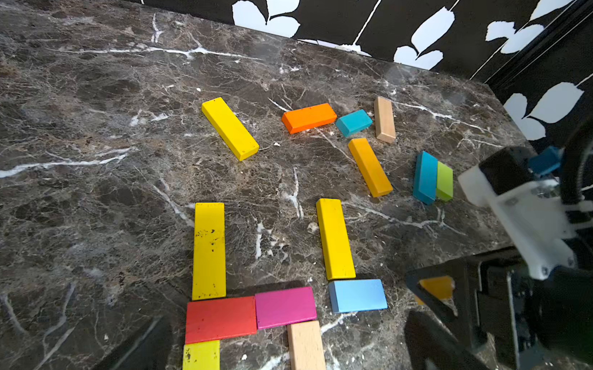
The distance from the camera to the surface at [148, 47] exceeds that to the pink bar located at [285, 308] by 11.8 cm.
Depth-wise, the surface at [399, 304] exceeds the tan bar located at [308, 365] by 7.6 cm.
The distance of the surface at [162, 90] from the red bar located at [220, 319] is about 28.0 cm.
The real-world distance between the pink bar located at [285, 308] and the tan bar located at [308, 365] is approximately 4.8 cm.
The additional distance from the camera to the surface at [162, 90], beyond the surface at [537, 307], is 14.3 cm.
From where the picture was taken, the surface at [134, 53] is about 33.5 cm away.
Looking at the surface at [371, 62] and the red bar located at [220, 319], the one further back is the surface at [371, 62].
